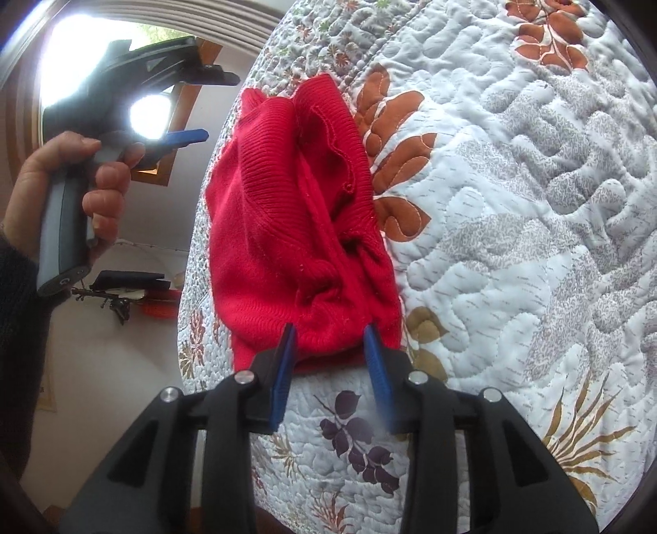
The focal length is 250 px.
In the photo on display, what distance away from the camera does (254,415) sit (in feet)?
0.221

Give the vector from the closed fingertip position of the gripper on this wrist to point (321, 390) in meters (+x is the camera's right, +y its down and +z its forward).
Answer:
(-0.008, 0.063, 0.059)

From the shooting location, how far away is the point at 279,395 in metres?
0.079

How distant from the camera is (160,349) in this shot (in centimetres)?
201.5

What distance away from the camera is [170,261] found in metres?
2.501

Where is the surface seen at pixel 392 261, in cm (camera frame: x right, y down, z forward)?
(3.6, -0.5, 14.2)

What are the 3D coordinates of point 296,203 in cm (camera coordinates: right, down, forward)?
(-2.3, -4.4, 16.5)

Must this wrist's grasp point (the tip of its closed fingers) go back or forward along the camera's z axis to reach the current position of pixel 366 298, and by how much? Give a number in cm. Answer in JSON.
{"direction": "forward", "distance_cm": 2.1}

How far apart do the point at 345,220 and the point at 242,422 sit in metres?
0.129

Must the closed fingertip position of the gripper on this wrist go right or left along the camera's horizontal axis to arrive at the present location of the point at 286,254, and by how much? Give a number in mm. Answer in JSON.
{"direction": "left", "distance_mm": 30}

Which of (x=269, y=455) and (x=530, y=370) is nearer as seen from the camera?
(x=530, y=370)

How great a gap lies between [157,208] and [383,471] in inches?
107.75

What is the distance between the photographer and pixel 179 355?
2.472ft

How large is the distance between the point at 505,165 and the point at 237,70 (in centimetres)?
185.7

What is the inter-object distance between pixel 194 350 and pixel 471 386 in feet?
2.291

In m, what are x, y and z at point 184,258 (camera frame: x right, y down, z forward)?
(-1.762, -0.131, 2.665)

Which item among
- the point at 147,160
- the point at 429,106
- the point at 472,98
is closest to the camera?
the point at 472,98

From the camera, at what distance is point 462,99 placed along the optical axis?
110 mm

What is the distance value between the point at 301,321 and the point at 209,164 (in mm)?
363

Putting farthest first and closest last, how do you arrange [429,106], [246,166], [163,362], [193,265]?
[163,362], [193,265], [246,166], [429,106]

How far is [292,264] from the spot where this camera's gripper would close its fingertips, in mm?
58

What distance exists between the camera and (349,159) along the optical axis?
0.514ft

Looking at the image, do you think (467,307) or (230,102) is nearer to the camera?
(467,307)

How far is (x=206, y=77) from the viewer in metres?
0.144

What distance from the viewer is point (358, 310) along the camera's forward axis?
0.149 metres

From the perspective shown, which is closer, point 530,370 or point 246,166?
point 530,370

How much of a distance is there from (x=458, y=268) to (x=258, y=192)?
0.134m
